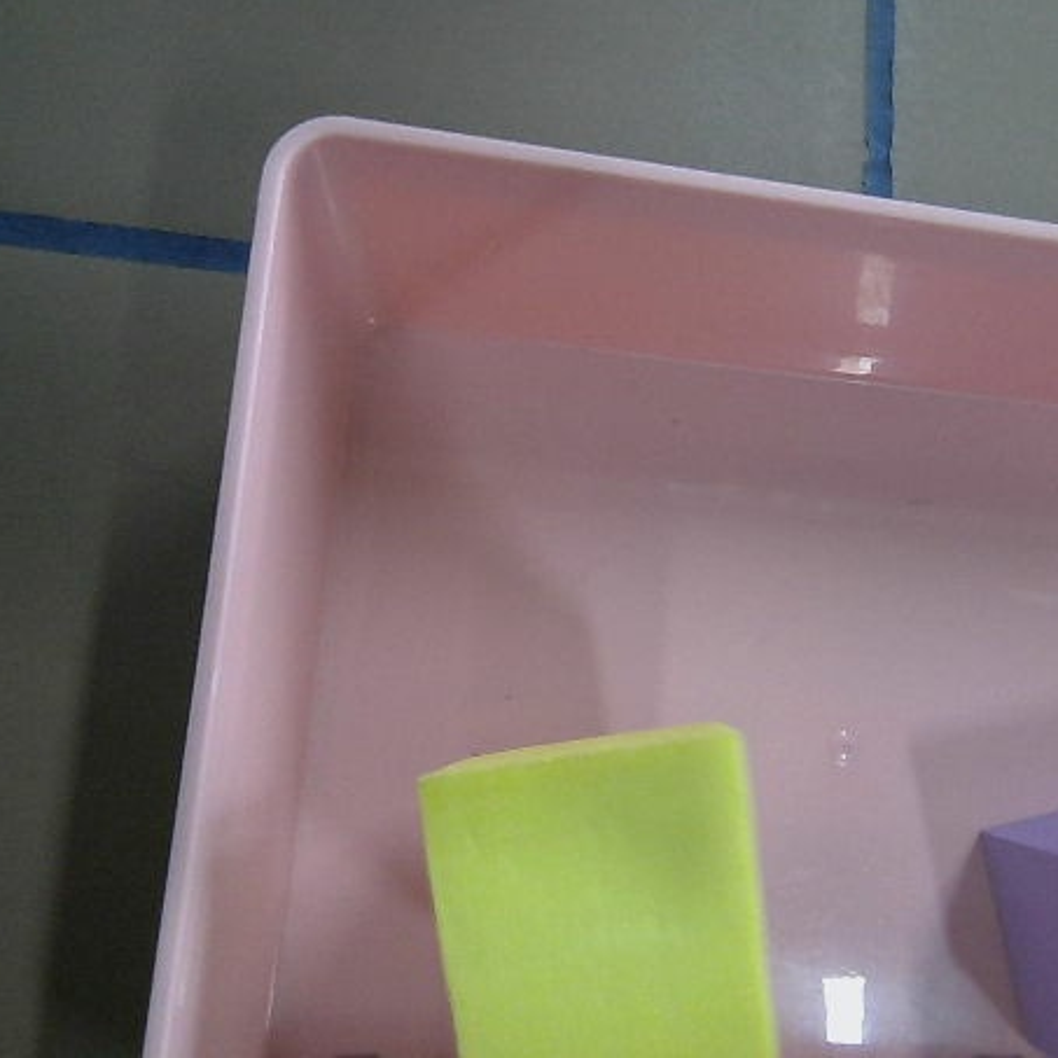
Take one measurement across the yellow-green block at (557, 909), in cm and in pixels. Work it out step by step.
Real size ≈ 4.9 cm
Edges: (438, 922), (758, 888)
Apparent size = √((758 − 438)² + (922 − 888)²) = 322 px
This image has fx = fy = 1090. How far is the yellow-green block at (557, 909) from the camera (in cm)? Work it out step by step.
Depth = focal length × real size ÷ apparent size = 1090 × 4.9 ÷ 322 = 16.6 cm
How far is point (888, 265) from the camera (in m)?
0.257
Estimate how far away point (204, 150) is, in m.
0.319
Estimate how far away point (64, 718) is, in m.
0.292
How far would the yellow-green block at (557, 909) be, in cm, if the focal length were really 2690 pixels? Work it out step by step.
Depth = focal length × real size ÷ apparent size = 2690 × 4.9 ÷ 322 = 40.9 cm
